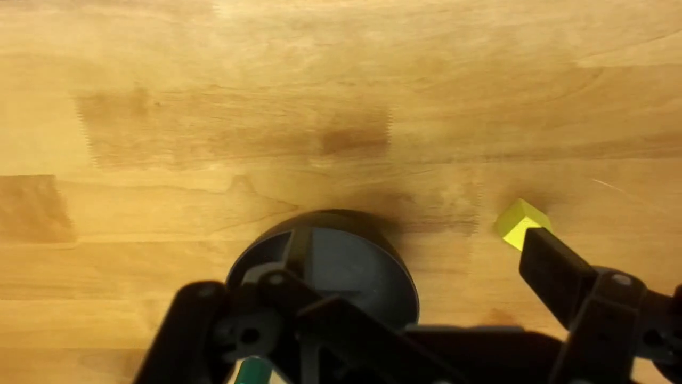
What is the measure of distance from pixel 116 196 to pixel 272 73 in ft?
0.66

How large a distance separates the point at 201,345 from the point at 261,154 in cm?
27.6

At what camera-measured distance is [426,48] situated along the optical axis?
0.30 metres

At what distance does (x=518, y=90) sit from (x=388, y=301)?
231 millimetres

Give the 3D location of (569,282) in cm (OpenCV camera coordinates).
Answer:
(7.4, 2.9, 12.8)

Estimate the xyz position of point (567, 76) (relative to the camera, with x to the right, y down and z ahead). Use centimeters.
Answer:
(17.6, -9.3, 30.7)

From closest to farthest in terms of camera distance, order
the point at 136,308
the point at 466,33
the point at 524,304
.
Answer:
1. the point at 466,33
2. the point at 524,304
3. the point at 136,308

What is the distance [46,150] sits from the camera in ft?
1.20

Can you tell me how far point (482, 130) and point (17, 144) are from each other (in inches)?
16.67

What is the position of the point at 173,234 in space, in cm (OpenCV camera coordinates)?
(-17.2, 4.0, 39.5)

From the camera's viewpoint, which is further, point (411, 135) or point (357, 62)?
point (411, 135)

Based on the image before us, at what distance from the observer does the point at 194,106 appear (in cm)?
33.8

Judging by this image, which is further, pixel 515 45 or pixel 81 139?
pixel 81 139

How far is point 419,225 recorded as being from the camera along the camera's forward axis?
37.4 centimetres

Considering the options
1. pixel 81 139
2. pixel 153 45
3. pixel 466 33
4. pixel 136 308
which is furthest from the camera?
pixel 136 308

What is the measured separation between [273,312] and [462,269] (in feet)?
1.05

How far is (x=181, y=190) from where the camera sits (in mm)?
373

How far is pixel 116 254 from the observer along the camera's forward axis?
1.345 feet

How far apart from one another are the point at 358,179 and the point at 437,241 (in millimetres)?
101

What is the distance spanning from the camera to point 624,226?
360mm

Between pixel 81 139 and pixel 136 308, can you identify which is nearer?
pixel 81 139

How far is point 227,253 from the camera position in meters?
0.40

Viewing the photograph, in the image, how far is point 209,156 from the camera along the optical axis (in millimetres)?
356
